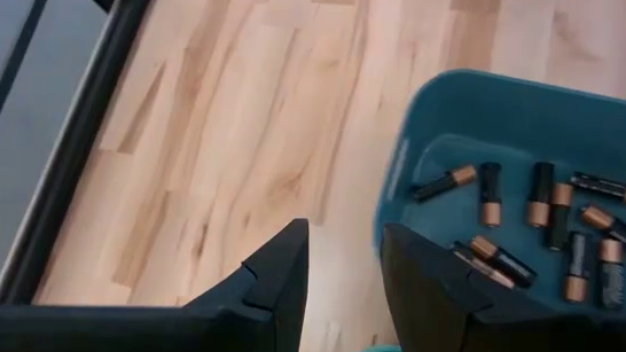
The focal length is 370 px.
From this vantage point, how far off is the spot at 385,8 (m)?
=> 0.352 m
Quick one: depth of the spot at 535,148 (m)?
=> 0.282 m
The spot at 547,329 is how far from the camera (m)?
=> 0.041 m
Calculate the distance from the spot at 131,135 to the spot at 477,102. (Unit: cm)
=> 31.5 cm
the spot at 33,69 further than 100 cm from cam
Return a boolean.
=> true
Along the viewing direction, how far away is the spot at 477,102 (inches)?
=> 10.2 in
